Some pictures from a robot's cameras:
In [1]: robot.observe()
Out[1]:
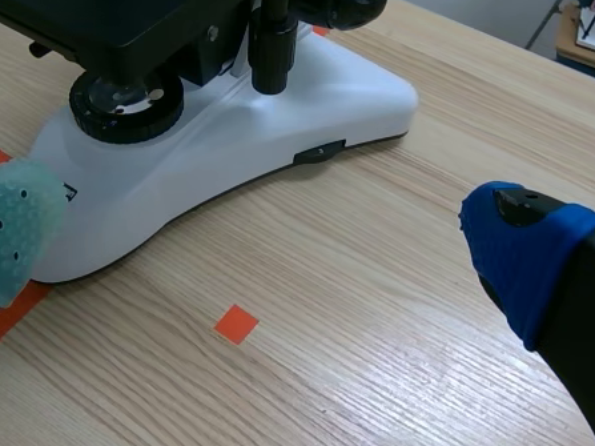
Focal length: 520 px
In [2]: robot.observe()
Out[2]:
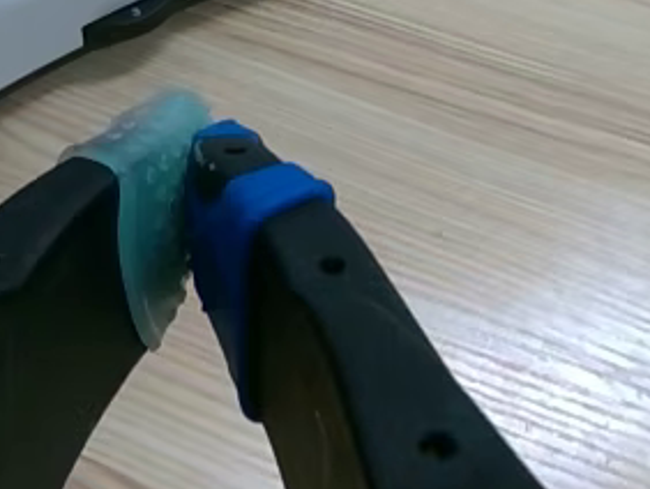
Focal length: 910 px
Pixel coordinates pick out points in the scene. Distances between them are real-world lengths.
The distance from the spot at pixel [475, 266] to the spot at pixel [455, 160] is 4.1 cm.
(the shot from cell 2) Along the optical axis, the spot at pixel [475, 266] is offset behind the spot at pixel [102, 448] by 4.1 cm.
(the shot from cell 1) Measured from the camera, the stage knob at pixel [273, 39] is 27.5 cm away.
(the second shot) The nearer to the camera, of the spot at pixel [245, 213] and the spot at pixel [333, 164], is the spot at pixel [245, 213].
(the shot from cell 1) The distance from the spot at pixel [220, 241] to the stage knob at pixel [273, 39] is 13.8 cm.
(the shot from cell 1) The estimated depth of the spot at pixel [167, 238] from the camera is 34.5 cm.
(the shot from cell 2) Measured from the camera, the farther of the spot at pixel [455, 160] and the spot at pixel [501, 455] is the spot at pixel [455, 160].
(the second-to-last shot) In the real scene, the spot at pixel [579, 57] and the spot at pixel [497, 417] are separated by 95.7 cm, point to point.
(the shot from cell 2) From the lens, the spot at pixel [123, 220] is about 10.9 cm away.
